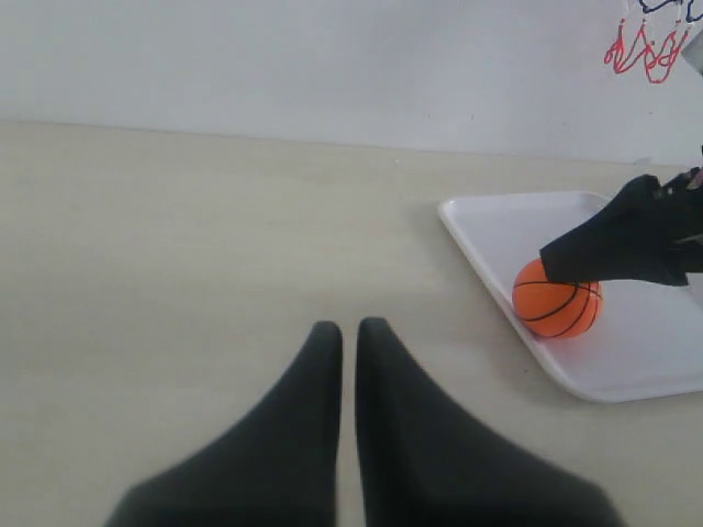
* **measured depth of pixel <643, 324>:** 0.438 m
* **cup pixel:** not visible
* **white tray position in the image:** <516, 225>
